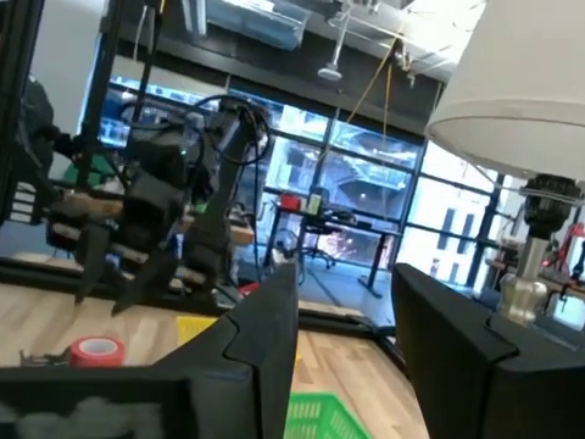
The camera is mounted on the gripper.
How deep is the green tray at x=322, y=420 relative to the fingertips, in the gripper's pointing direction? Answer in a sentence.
It's 24.0 centimetres.
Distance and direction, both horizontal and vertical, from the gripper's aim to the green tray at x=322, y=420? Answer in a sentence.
Shift 0.4 centimetres to the left and 31.1 centimetres down.
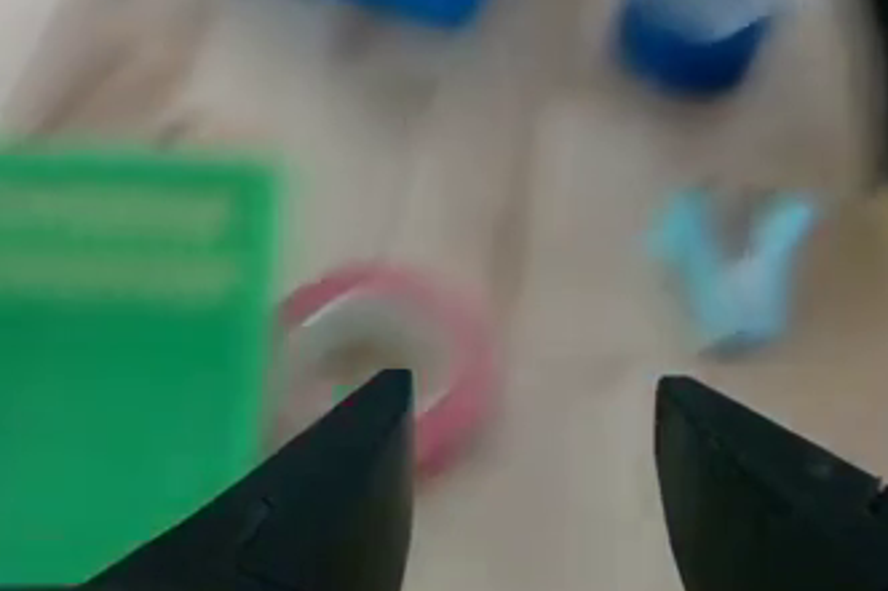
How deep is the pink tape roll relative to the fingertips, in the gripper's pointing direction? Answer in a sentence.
It's 13.6 centimetres.
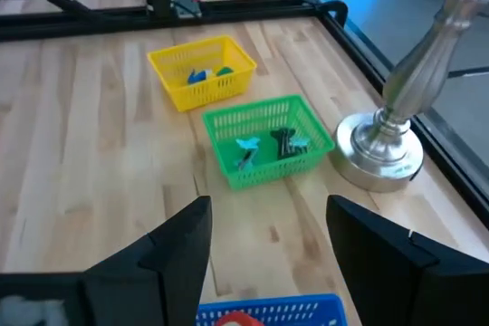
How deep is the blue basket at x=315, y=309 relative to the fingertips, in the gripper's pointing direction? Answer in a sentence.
It's 11.8 centimetres.
